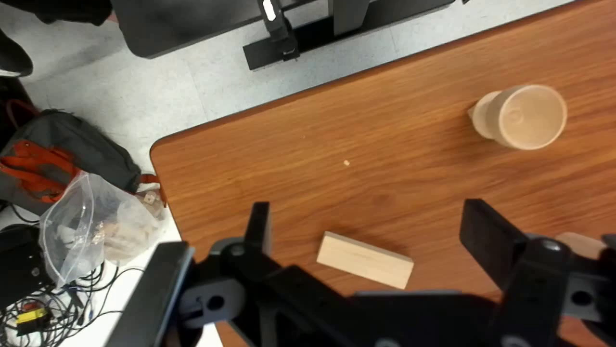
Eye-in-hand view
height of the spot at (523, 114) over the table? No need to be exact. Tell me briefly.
It's 0.08 meters up.
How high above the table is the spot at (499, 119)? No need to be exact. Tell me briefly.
Its height is 0.08 meters.
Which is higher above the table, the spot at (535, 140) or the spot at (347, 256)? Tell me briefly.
It's the spot at (535, 140).
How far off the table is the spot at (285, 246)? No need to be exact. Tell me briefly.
Its height is 0.00 meters.
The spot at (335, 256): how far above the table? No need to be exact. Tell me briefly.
Its height is 0.02 meters.
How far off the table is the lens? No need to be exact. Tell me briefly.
It's 0.34 meters up.
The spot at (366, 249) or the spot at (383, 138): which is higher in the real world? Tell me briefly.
The spot at (366, 249) is higher.
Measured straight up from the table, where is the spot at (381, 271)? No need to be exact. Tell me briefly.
It's 0.02 meters up.
